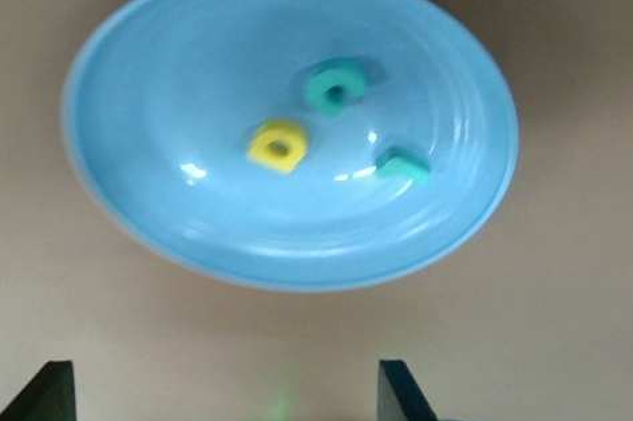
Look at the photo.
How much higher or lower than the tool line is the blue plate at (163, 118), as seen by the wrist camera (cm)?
8.2 cm up

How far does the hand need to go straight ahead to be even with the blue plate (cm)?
roughly 8.5 cm

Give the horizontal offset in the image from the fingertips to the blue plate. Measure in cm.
3.5 cm left

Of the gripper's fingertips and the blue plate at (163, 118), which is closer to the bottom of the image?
the gripper's fingertips

